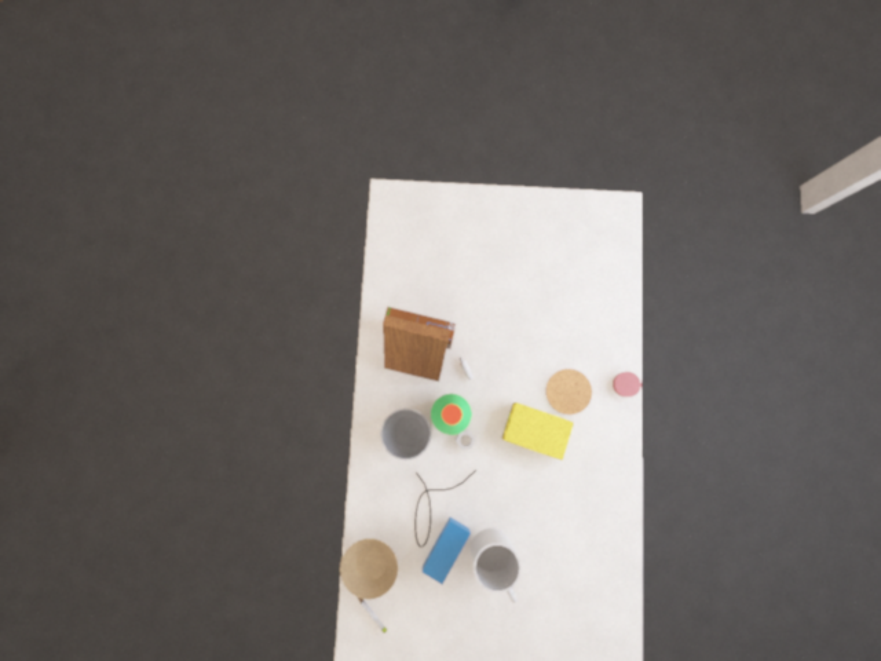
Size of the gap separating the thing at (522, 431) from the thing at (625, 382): 4 inches
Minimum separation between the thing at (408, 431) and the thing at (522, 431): 5 inches
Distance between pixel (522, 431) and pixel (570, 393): 5 inches
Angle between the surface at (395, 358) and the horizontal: 70°
